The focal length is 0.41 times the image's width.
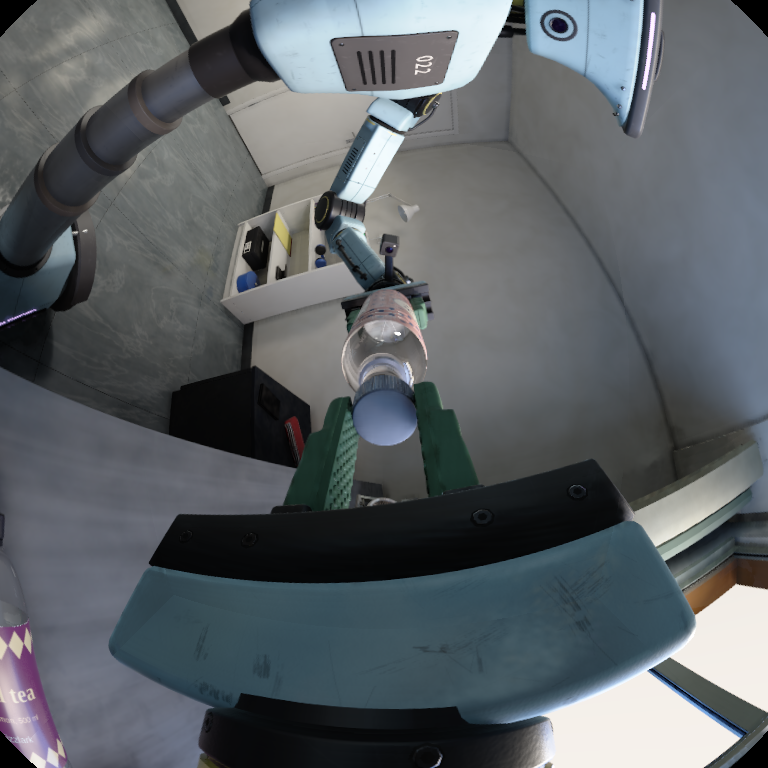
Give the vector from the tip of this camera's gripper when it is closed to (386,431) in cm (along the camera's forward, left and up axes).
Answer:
(-0.8, 0.0, -1.1)

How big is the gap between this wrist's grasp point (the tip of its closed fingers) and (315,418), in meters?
1.620

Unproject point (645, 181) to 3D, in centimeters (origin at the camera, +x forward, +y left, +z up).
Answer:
(100.3, -141.6, 109.7)

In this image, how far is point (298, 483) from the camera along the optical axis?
9.5 centimetres

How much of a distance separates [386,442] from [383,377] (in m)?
0.031

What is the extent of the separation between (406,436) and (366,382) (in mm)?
32

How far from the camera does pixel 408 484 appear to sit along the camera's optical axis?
1507 mm

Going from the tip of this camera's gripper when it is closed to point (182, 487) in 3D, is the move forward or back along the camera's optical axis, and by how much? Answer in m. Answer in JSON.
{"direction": "forward", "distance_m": 0.141}

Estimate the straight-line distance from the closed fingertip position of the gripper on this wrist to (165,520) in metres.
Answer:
0.286

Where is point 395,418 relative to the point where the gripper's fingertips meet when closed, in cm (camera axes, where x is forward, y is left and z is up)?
(-1.1, -0.4, -0.4)

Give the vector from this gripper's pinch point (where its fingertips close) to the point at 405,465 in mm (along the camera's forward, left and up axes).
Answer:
(1390, -108, -402)

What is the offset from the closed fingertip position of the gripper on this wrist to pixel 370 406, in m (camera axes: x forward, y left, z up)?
(-0.014, 0.007, 0.001)

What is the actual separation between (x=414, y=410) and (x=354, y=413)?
27mm

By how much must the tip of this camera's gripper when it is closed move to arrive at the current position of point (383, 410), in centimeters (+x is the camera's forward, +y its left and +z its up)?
(-1.3, 0.1, 0.0)

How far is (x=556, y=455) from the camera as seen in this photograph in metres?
1.413

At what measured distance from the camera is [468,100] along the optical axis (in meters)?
1.984

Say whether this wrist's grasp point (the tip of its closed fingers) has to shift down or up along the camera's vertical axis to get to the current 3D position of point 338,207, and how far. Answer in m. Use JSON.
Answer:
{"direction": "up", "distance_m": 0.385}

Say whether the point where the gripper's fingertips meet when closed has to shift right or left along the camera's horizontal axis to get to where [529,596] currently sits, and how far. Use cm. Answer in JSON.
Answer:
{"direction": "right", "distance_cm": 2.2}

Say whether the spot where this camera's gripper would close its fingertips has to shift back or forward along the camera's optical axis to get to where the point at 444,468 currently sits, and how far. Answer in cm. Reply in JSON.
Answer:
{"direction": "back", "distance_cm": 6.5}

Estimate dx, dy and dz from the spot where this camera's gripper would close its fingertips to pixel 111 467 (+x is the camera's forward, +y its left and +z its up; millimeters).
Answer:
(50, 252, -65)
